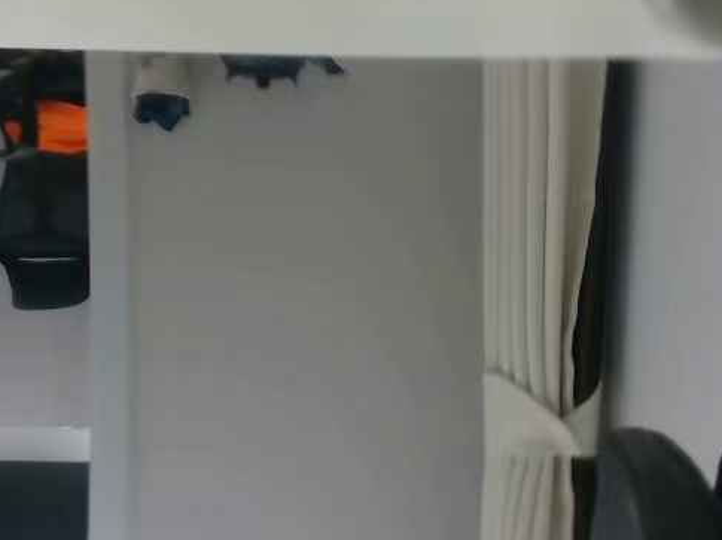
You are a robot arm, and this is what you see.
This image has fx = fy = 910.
Input: Along the viewing direction, how far away is the point at (703, 222), in m?
Output: ~0.92 meters
Input: Pick the farther one: the point at (17, 222) or the point at (675, 131).
Output: the point at (17, 222)
Input: Estimate depth: the point at (637, 377). (Unit: m)
Output: ~1.10 meters
Input: Tell me which of the point at (127, 415) and the point at (32, 301) is more distant from the lens.
Output: the point at (32, 301)
Input: What's the depth to the point at (381, 360), in m?
Output: ~1.49 meters
Input: Can you estimate how far the point at (703, 222) is from the point at (127, 415), in m?
Output: ~0.98 meters
